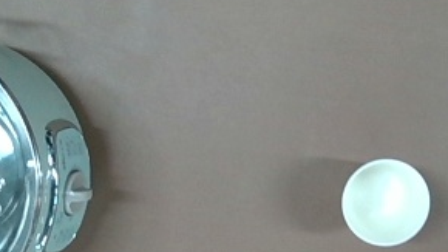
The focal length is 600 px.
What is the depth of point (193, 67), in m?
0.60
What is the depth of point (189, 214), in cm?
61.8
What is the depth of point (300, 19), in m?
0.59
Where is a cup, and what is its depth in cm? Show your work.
Position in the image: (385, 195)
Endpoints: (342, 203), (430, 203)
Size in pixels = 430 - 342 = 88 px
Real size ≈ 7.7 cm
Depth = focal length × real size / size in pixels = 600 × 7.7 / 88 = 52.5 cm
